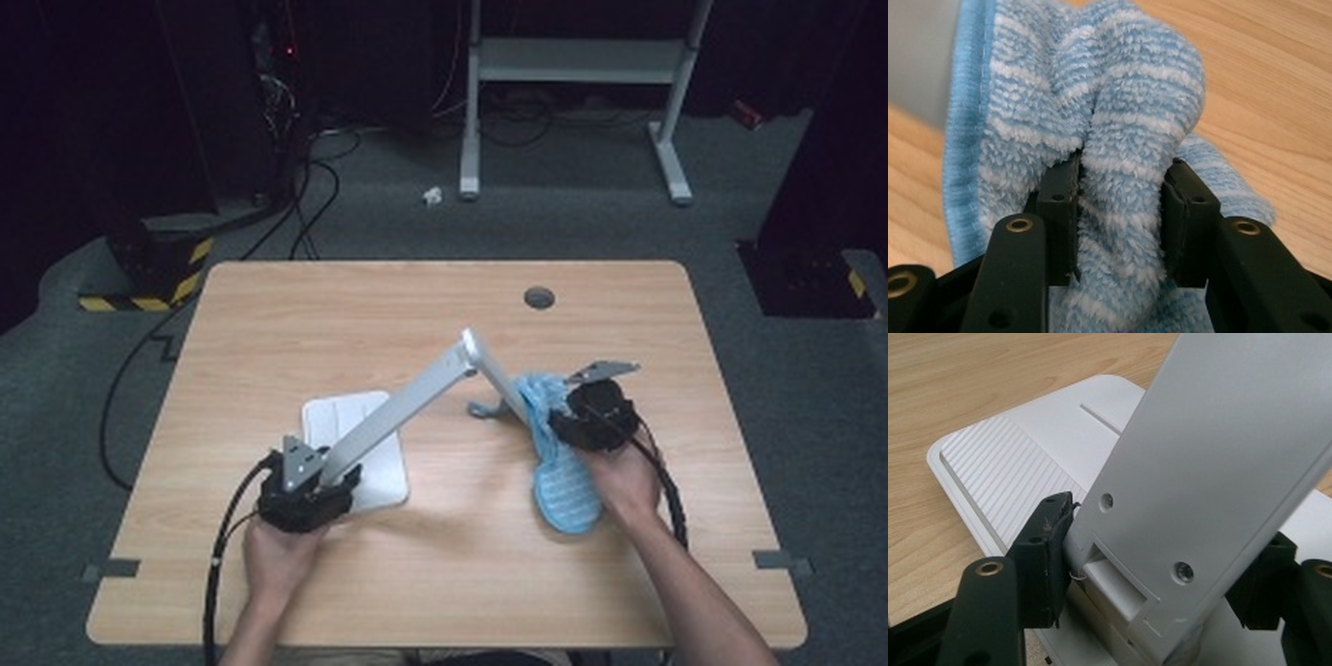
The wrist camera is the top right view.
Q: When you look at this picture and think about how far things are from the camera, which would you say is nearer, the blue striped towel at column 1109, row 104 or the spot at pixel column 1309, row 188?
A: blue striped towel at column 1109, row 104
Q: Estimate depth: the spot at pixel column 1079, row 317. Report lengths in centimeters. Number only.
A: 8.1
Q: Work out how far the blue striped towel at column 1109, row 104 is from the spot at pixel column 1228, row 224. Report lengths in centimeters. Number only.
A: 4.7
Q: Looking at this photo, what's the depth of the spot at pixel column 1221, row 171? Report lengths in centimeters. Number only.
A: 12.4
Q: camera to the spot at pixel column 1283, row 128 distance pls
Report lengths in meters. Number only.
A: 0.167
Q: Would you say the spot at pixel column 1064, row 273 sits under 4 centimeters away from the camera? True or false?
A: false
